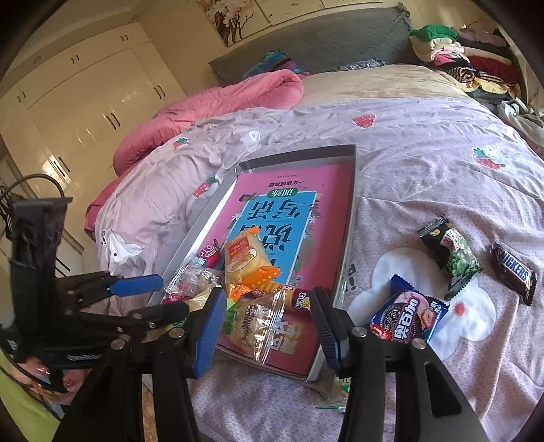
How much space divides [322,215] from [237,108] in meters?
0.782

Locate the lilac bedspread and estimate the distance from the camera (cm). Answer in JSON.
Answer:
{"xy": [425, 143], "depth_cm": 25.3}

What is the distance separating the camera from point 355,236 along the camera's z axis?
21.9cm

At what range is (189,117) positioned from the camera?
78.2 cm

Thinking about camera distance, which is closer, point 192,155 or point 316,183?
point 316,183

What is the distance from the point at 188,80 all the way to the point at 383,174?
120.88 inches

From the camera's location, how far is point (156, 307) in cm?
14.2

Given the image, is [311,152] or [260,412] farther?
[311,152]

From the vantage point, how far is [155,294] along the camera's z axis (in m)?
0.247

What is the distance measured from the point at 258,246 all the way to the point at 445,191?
0.777ft

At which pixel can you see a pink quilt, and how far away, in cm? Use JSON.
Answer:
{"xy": [218, 105], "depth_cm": 82.8}

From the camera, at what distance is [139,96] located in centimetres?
175.9

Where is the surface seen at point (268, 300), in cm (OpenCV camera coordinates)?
(-0.1, 5.4, 17.4)

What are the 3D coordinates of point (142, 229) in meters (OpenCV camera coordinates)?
(-0.282, -0.019, 0.402)

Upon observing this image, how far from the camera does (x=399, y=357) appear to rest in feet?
0.199

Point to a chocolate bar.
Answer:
(513, 272)

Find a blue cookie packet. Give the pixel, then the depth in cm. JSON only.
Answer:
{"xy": [408, 316], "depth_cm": 12.6}

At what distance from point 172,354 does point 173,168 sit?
496 millimetres

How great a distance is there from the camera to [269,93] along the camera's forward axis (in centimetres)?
78.2

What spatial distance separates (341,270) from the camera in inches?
6.36

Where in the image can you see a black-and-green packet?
(452, 255)

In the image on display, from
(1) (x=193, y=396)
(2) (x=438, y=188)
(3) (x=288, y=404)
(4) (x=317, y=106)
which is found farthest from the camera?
(4) (x=317, y=106)
